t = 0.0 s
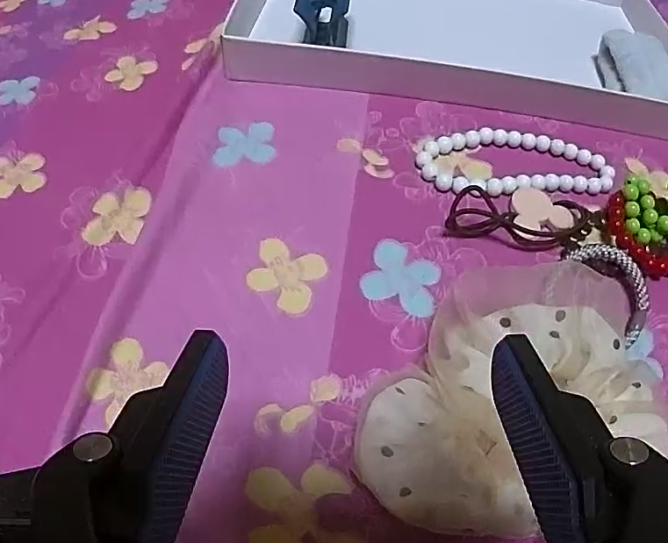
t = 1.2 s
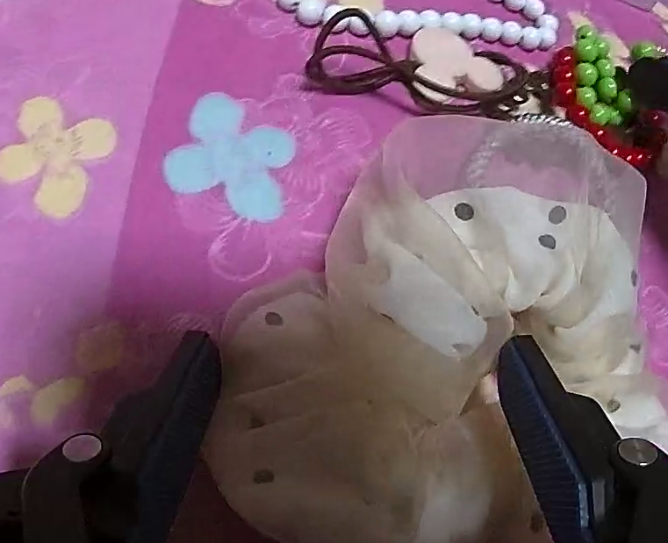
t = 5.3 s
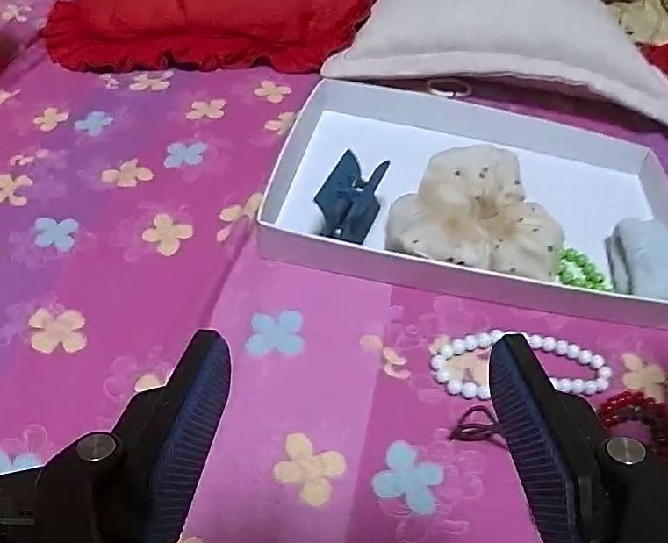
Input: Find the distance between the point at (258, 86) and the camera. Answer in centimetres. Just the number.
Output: 53.4
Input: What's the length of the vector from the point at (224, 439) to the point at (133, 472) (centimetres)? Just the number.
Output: 21.4
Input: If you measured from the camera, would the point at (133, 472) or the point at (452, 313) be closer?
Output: point at (133, 472)
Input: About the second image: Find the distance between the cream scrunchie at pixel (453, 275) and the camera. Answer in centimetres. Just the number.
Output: 11.1
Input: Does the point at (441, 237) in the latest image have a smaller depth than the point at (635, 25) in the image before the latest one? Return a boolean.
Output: false
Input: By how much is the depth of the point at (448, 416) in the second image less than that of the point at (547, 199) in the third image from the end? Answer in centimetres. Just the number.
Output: 16.3
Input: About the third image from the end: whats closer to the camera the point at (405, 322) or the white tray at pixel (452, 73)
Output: point at (405, 322)
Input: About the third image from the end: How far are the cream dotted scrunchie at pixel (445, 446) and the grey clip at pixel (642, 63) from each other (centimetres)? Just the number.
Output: 29.8
